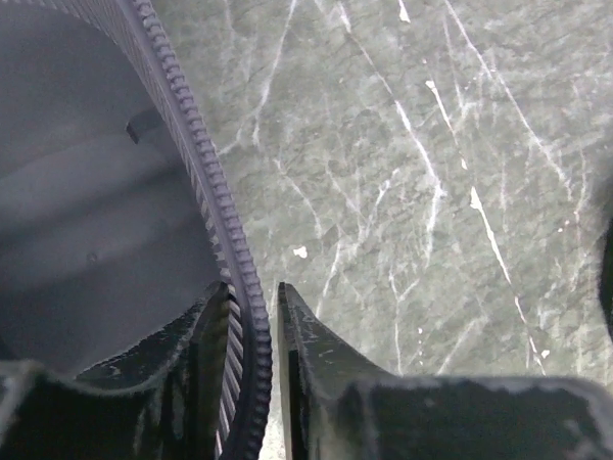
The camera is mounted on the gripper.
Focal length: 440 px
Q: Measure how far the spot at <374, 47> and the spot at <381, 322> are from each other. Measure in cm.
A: Somewhere around 26.4 centimetres.
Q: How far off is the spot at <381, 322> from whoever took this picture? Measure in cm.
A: The depth is 42.2 centimetres.
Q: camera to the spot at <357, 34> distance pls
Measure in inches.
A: The spot at <357, 34> sits about 17.0 inches away.
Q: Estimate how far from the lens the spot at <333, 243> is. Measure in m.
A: 0.419 metres, roughly.
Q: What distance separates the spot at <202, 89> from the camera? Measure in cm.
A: The camera is 40.7 centimetres from the spot at <202, 89>.
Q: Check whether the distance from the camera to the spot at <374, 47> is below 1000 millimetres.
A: yes
